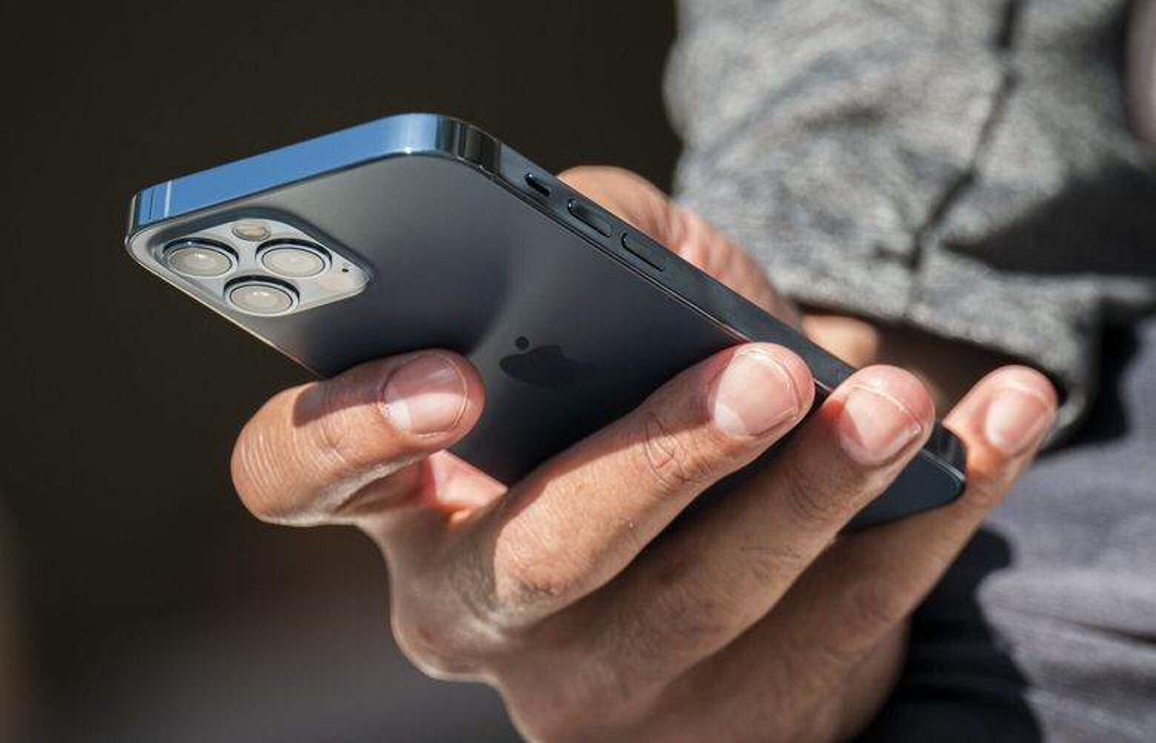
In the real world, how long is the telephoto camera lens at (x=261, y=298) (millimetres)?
13 mm
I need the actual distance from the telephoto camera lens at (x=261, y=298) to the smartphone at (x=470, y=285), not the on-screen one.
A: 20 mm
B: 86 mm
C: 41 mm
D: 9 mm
C: 41 mm
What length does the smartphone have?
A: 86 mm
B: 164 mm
B: 164 mm
